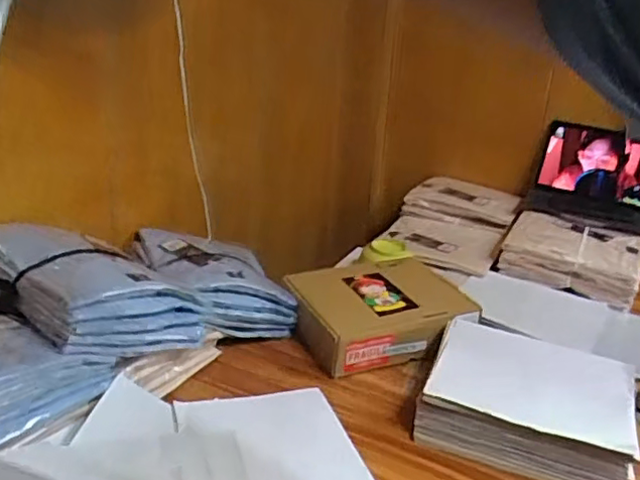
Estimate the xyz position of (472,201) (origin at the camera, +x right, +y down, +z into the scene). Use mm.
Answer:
(361, -92, 1451)

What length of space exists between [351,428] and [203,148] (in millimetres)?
936

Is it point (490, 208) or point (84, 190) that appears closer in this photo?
point (84, 190)

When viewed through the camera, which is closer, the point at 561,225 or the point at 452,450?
the point at 452,450

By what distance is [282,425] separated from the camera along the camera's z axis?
776 mm

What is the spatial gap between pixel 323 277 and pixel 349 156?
0.66 m

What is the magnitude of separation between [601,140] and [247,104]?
0.80m

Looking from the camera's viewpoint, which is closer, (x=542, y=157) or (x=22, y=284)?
(x=22, y=284)

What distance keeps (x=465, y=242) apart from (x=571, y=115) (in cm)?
46.3

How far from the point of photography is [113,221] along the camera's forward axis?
1.30 meters

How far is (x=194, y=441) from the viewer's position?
2.315 feet

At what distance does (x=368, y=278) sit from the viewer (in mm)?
1025

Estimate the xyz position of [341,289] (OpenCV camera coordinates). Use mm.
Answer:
(36, 83, 1026)

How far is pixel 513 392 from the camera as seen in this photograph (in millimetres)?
785

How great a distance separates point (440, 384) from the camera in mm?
777

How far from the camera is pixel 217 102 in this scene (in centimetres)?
137.2

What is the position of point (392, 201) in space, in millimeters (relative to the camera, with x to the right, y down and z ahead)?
(234, -125, 1975)

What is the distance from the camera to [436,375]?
0.80m

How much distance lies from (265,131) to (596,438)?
1027 millimetres

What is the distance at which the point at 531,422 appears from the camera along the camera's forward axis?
0.73 meters

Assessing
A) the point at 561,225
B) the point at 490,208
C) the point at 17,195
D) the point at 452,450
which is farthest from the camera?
the point at 490,208

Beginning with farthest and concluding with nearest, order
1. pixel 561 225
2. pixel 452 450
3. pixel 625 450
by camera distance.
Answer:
1. pixel 561 225
2. pixel 452 450
3. pixel 625 450

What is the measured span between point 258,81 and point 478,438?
2.780 feet
